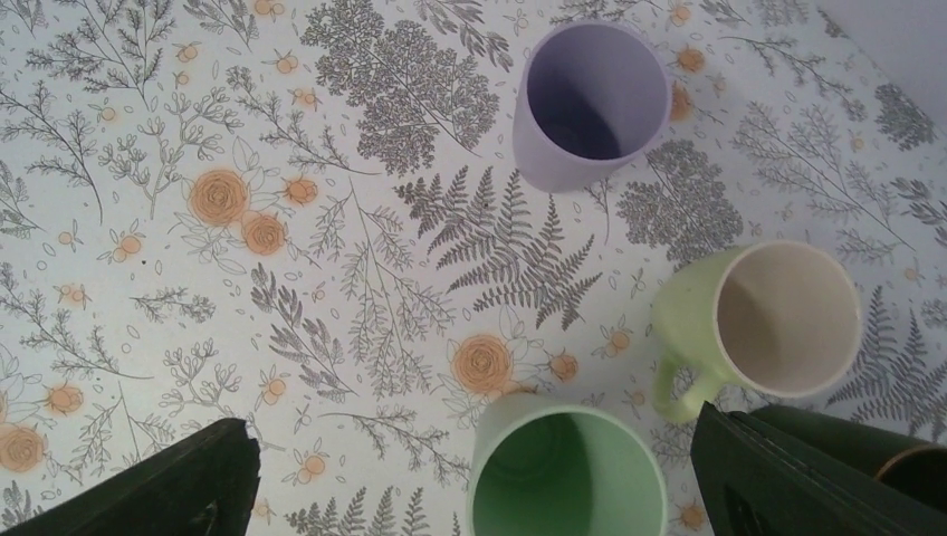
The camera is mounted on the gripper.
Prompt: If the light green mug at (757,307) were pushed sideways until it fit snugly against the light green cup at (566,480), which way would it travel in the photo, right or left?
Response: left

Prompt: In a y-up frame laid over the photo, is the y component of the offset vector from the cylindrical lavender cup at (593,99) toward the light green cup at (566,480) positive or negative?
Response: negative

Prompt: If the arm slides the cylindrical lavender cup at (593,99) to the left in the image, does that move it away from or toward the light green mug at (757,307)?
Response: away from

